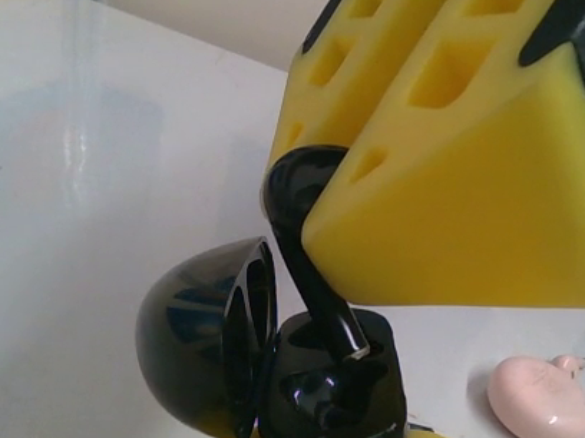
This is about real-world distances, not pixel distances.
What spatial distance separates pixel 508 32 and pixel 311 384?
0.052m

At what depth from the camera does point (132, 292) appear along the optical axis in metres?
0.271

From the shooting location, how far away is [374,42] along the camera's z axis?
87 millimetres

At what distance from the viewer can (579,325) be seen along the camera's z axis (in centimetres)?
34.5

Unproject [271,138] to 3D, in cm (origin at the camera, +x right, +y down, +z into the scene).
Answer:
(-1.7, -6.8, 48.4)

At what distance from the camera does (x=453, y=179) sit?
0.202 ft

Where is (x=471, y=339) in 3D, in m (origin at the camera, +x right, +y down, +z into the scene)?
(0.099, 0.067, 0.303)

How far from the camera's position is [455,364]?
281 mm

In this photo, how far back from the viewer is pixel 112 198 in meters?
0.340

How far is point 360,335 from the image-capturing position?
0.278 ft

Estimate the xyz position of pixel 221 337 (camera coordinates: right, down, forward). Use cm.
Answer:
(-0.9, 1.6, 7.5)

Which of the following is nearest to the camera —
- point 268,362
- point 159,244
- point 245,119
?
point 268,362

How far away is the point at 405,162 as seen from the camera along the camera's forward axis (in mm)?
64

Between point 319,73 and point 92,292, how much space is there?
0.659 feet

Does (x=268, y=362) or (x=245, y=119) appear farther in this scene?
(x=245, y=119)

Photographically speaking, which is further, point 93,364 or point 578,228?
point 93,364

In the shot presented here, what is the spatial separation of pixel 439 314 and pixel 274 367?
252 millimetres

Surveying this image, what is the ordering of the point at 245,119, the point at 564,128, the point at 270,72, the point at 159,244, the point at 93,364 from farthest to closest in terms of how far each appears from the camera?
the point at 270,72 > the point at 245,119 > the point at 159,244 > the point at 93,364 > the point at 564,128

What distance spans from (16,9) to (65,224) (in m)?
0.406

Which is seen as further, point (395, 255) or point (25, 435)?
point (25, 435)

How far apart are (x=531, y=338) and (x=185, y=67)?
0.426 meters

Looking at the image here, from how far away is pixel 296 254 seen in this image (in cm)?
8.0
